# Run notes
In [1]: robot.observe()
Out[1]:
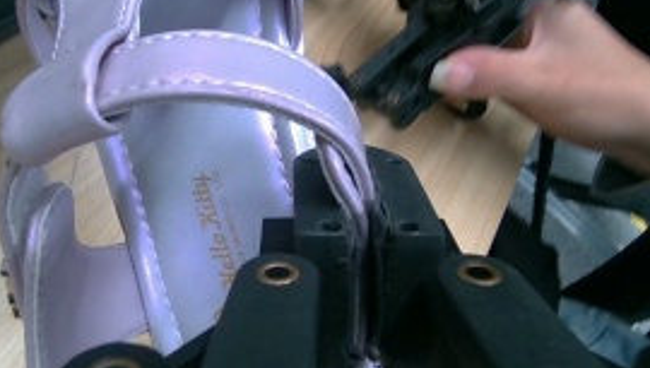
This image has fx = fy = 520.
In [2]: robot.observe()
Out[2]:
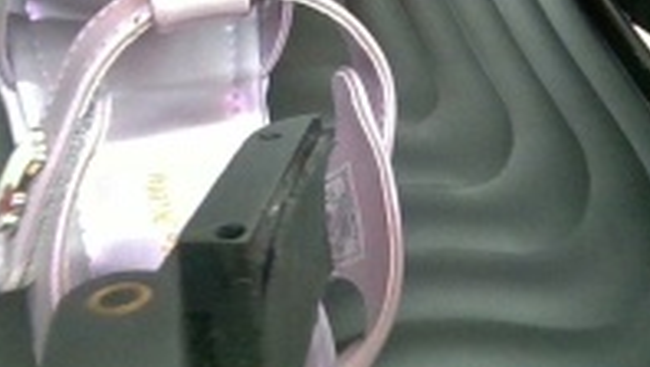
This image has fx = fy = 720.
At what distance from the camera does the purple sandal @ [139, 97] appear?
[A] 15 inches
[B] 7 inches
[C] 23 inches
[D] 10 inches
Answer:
B
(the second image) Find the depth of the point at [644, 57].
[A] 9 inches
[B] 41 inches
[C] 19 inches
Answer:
A
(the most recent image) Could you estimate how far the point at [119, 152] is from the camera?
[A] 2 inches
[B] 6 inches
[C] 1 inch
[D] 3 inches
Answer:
B
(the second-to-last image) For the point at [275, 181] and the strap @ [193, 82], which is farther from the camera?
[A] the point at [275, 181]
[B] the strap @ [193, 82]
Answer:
A
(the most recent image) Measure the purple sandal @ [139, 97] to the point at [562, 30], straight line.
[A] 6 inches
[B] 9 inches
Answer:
A
